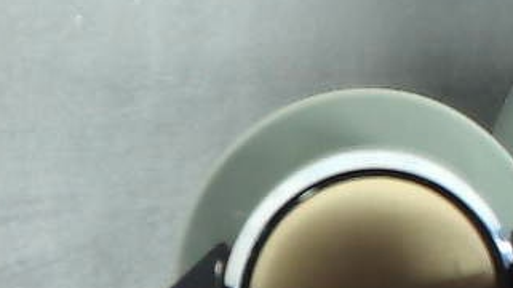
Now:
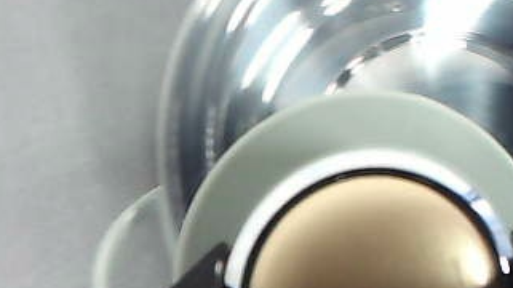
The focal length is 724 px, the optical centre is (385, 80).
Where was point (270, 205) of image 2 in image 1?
moved
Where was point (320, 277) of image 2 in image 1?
moved
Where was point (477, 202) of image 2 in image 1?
moved
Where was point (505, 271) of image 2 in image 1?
moved
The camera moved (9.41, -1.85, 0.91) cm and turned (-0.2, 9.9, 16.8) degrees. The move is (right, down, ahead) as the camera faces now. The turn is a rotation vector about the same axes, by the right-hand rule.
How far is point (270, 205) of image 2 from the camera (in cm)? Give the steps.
Match in image 1: it moved, so can't triangulate
Depth: about 10.9 cm
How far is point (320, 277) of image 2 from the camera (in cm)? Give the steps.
Match in image 1: it moved, so can't triangulate
Depth: about 10.5 cm
